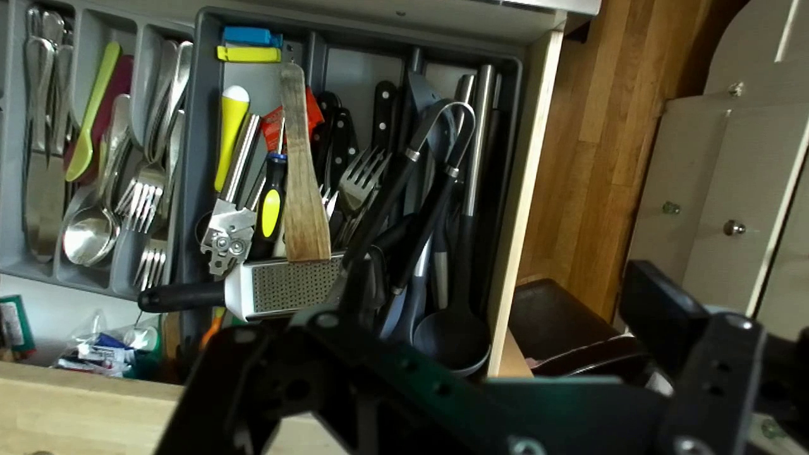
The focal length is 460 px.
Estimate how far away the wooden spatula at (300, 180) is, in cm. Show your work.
Physical span ≈ 20.6 cm
Opposite edges: (287, 63), (309, 260)
Span in the image = √((309 - 287)² + (260 - 63)²) = 198 px
Depth = focal length × physical span / span in the image = 460 × 20.6 / 198 = 47.9 cm
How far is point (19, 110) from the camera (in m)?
0.50
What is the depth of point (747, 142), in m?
0.88
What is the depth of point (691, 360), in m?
0.09
